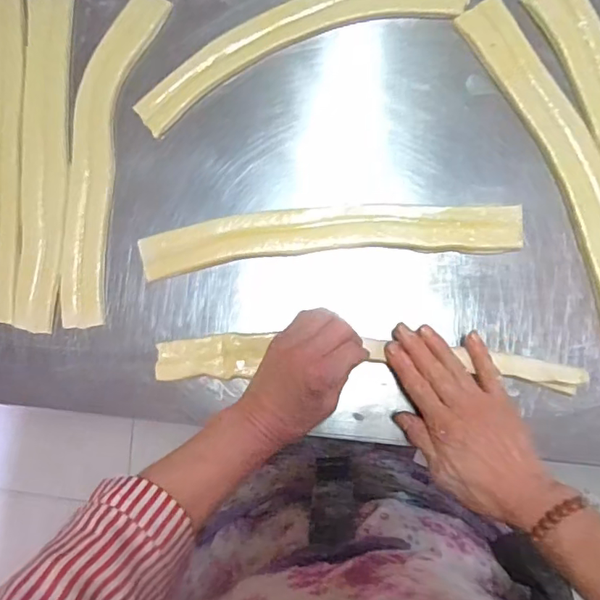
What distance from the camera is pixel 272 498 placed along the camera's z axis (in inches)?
17.47

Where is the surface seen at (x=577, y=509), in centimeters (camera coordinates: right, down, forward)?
(19.4, 15.0, 38.7)

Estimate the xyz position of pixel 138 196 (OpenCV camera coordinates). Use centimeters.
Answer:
(-16.3, -10.3, 51.4)

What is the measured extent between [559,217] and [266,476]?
359mm

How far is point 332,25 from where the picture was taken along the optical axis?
0.524m

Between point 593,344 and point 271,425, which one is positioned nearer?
point 271,425

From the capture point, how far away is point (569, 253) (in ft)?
1.627

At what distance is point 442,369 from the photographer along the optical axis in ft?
1.485

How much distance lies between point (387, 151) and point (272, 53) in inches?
5.92

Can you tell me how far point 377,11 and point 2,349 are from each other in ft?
1.628

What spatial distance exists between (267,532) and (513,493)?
187 millimetres

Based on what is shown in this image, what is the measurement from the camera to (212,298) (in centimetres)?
50.2

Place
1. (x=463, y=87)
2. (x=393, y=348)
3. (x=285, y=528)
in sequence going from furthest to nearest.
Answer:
1. (x=463, y=87)
2. (x=393, y=348)
3. (x=285, y=528)

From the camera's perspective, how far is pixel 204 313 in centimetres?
50.3

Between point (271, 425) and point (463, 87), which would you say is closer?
point (271, 425)

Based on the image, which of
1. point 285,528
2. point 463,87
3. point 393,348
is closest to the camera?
point 285,528

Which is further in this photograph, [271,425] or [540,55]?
[540,55]

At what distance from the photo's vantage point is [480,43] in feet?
1.667

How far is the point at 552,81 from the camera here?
0.505m

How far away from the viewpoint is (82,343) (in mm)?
500

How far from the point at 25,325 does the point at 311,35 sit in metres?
0.405

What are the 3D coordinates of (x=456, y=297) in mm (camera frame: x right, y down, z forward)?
(143, -1, 504)

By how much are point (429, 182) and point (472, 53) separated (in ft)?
0.391
